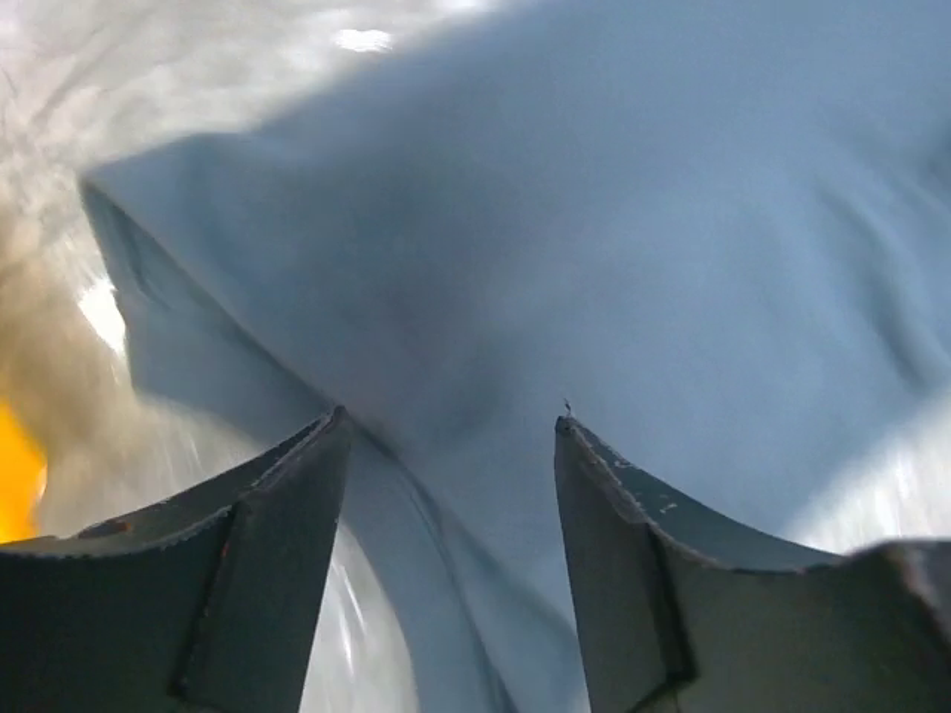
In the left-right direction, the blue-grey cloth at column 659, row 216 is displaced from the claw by 7.4 cm right.
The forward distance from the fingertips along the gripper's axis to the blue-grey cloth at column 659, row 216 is 9.9 cm.
